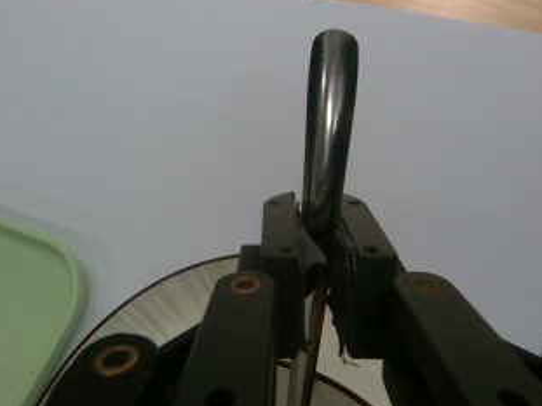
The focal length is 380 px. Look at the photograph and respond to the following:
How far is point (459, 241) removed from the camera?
0.190 m

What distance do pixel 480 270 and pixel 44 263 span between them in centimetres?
22.2

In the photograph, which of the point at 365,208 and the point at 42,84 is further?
the point at 42,84

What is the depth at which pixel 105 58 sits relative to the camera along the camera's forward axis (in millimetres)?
271

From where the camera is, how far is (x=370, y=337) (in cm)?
7.9

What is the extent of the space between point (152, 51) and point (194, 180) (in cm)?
11.4

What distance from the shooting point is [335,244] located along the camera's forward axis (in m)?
0.090

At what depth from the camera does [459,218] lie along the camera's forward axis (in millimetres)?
195

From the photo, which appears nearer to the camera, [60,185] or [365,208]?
[365,208]

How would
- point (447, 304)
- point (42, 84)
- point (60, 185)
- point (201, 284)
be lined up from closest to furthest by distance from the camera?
1. point (447, 304)
2. point (201, 284)
3. point (60, 185)
4. point (42, 84)

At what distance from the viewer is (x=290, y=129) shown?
22.9cm

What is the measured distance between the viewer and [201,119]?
0.238 m

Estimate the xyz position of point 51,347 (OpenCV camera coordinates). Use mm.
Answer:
(-103, 68, 180)

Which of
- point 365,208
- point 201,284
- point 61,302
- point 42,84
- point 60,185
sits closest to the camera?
point 365,208

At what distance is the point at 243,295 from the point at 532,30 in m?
0.317

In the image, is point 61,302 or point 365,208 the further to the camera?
point 61,302

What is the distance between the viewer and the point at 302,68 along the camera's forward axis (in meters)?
0.250

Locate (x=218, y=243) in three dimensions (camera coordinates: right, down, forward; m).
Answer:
(-0.027, 0.021, 0.201)

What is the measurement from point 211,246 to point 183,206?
3.0 centimetres

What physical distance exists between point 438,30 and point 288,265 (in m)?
0.246

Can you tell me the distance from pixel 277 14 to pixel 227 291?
0.839ft

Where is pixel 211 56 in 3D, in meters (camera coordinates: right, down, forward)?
(-0.041, -0.101, 0.262)

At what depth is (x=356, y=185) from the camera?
208mm
